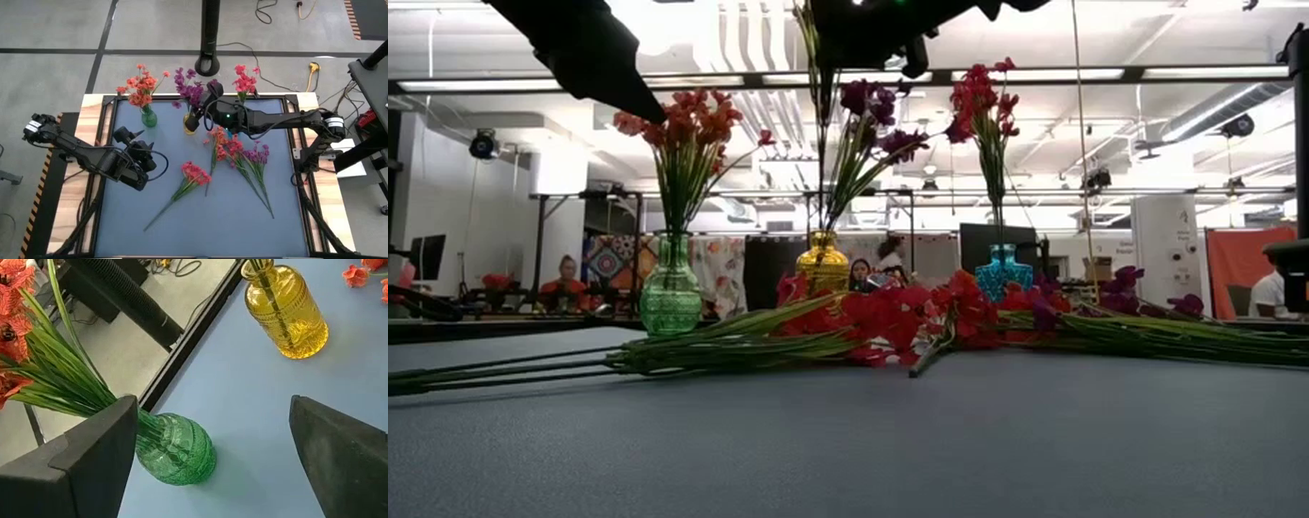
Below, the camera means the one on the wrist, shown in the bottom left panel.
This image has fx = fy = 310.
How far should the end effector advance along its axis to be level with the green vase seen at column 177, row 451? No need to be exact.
16 centimeters
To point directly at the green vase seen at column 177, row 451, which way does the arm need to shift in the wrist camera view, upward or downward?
down
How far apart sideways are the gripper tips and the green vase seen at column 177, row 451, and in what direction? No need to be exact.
left by 2 centimeters
